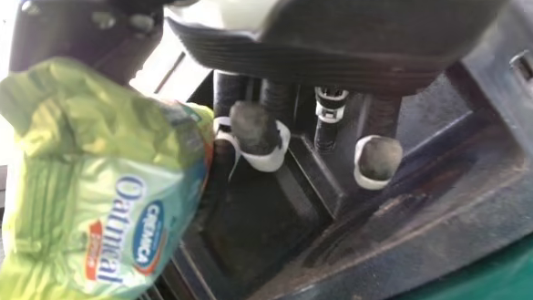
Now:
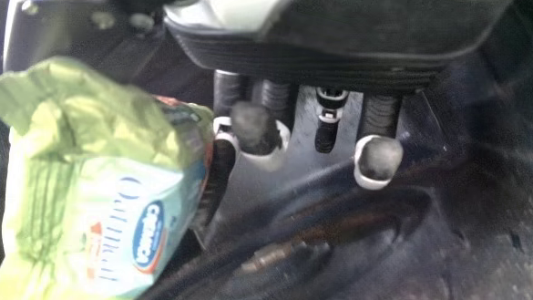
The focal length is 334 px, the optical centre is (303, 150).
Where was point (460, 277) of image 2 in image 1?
[478, 183]
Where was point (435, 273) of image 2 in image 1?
[470, 184]
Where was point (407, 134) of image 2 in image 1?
[470, 111]
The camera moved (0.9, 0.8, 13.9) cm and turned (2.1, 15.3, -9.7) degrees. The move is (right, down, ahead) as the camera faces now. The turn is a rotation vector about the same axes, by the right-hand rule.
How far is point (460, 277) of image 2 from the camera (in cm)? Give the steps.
Match in image 1: (478, 183)
Lens distortion: too large to triangulate
Depth by eye ≈ 8.2 cm
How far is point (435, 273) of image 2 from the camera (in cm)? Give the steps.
Match in image 1: (470, 184)
Lens distortion: too large to triangulate
Depth by eye ≈ 9.2 cm
